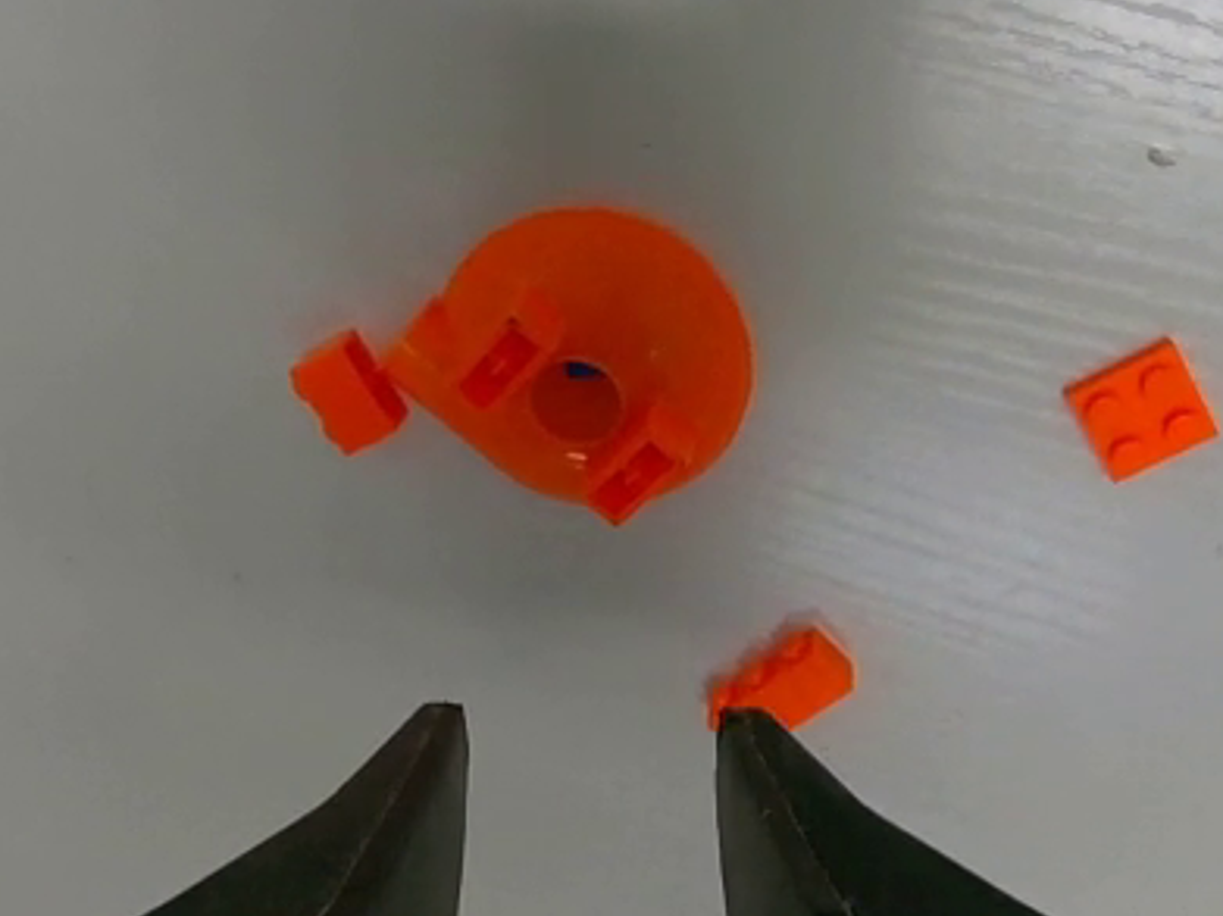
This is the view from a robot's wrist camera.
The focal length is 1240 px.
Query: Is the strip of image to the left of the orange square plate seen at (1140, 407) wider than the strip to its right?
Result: yes
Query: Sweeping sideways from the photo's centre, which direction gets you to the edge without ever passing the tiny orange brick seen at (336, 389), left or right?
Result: right
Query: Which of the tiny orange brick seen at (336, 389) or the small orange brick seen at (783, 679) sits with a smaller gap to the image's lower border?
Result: the small orange brick
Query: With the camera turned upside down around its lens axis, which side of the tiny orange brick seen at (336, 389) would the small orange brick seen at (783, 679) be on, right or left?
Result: left
